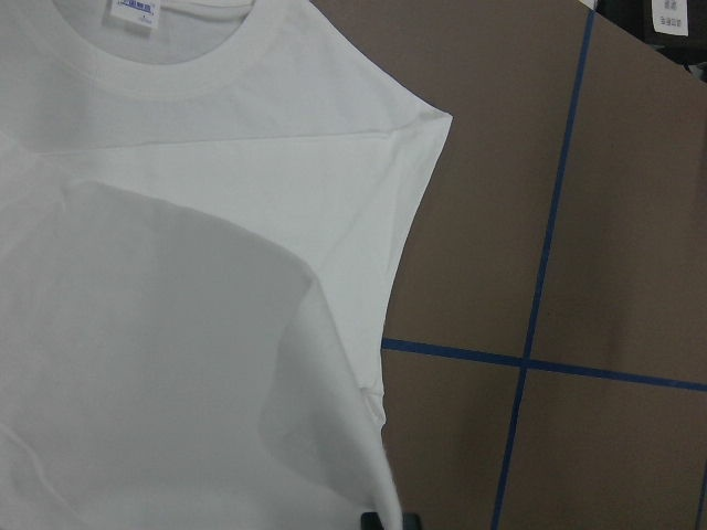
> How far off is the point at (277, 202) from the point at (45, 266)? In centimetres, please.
I get 16.8 cm.
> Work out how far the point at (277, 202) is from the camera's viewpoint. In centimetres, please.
About 41.1 cm.
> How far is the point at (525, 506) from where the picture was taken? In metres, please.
Roughly 0.564 m from the viewpoint.
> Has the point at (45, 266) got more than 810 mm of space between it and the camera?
No
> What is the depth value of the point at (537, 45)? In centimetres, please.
About 53.2 cm from the camera.
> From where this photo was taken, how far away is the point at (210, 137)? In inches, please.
15.2 in, roughly.
